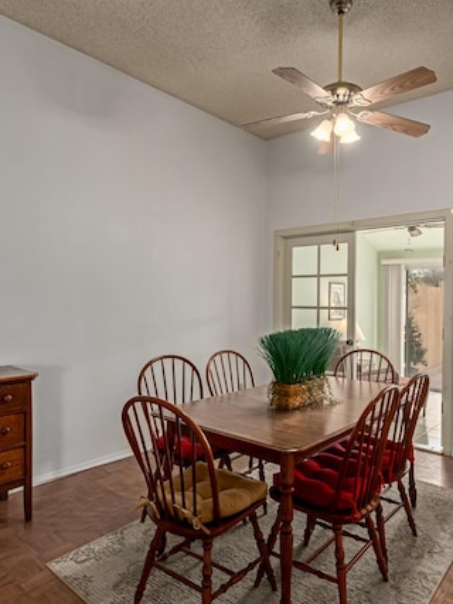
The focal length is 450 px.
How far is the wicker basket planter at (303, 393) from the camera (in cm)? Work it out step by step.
Endpoints: (269, 398), (329, 390)
Real size ≈ 31.0 cm
Size in the image = √((329 - 269)² + (398 - 390)²) = 61 px
Distance from the camera = focal length × real size / size in the image = 450 × 31.0 / 61 = 228.7 cm
